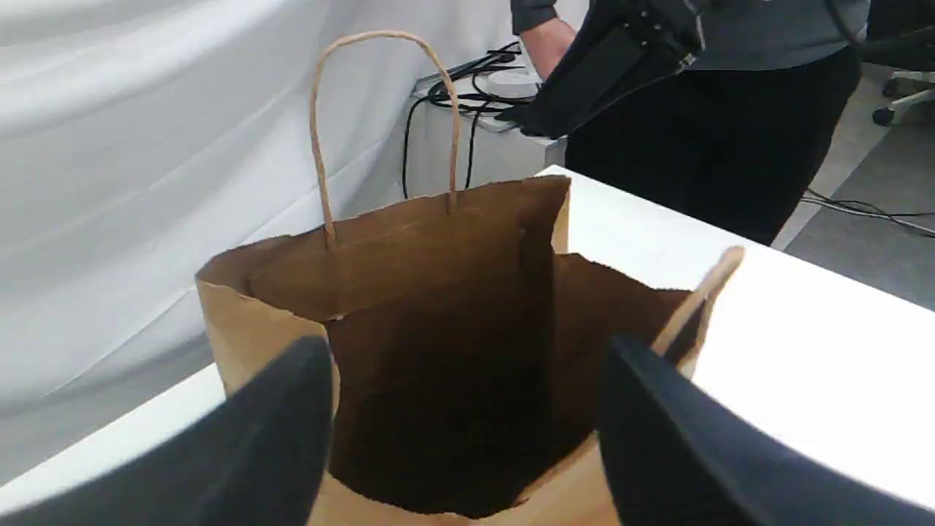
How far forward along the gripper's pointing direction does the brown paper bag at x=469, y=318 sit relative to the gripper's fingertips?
Still 289 millimeters.
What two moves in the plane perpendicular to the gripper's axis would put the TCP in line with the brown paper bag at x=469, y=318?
The gripper should go 8 millimeters to the right and 141 millimeters down.
